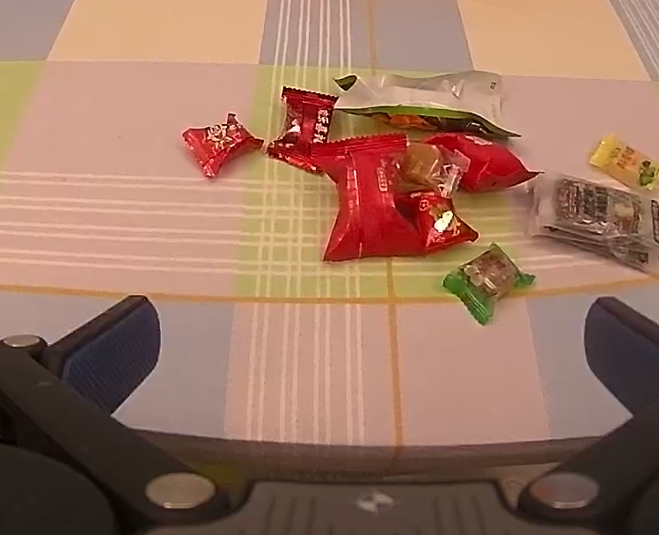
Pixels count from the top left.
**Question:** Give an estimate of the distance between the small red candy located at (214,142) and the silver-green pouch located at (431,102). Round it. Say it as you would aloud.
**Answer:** five inches

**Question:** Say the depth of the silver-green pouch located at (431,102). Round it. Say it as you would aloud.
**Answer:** fifteen inches

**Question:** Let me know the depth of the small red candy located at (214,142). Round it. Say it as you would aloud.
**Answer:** fourteen inches

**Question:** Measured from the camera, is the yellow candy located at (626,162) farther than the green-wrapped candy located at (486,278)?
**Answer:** yes

